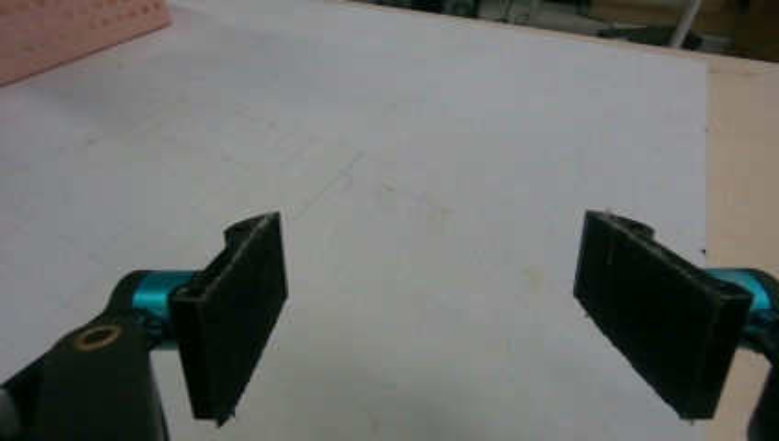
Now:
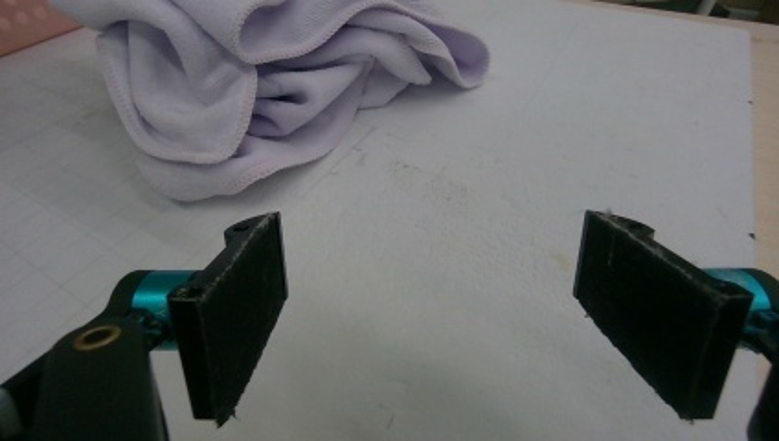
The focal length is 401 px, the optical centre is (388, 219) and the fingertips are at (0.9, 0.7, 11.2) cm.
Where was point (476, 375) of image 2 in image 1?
[454, 381]
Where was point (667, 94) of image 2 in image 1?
[632, 122]
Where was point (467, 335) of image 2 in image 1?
[446, 345]
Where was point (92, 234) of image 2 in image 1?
[94, 255]
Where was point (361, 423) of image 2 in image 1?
[347, 427]
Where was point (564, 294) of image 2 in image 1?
[535, 307]
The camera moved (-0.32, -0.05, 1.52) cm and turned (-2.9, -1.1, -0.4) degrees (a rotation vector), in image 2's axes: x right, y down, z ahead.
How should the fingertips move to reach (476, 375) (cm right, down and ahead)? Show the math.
Same point in image 1: (454, 381)
Lens distortion: small
Without the rotation = (454, 381) rotated by (2.9, 1.1, 0.4) degrees = (460, 359)
Disparity in x = 460 − 476 = -16 px
Pixels from centre = 460 − 388 = 72 px
Depth = (focal length × move right − pixels from centre × move ahead) / disparity = (401 × (-0.32) − 72 × 1.52) / (-16) = (-128.32 − 109.44) / (-16) = -237.76 / (-16) = 14.9 cm
Right of the camera = (x − centre x) × depth / focal length = (476 − 388) × 14.9 / 401 = 3.3 cm
Down from the camera = (y − centre y) × depth / focal length = (375 − 219) × 14.9 / 401 = 5.8 cm
From the fingertips = (right, down, depth) − fingertips = (3.3, 5.8, 14.9) − (0.9, 0.7, 11.2) = (2.4, 5.1, 3.7) cm
If I closed now, would that point be between the fingertips? no
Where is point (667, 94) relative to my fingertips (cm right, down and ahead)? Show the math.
Same point in image 1: (632, 122)
Lens distortion: small
Without the rotation = (632, 122) rotated by (2.9, 1.1, 0.4) degrees = (647, 101)
Disparity in x = 647 − 667 = -20 px
Pixels from centre = 647 − 388 = 259 px
Depth = (focal length × move right − pixels from centre × move ahead) / disparity = (401 × (-0.32) − 259 × 1.52) / (-20) = (-128.32 − 393.68) / (-20) = -522 / (-20) = 26.1 cm
Right of the camera ≈ 18.4 cm
Down from the camera ≈ -8.3 cm
From the fingertips = (right, down, depth) − fingertips = (18.4, -8.3, 26.1) − (0.9, 0.7, 11.2) = (17.5, -9.0, 14.9) cm
If I closed now, would that point be between the fingertips? no
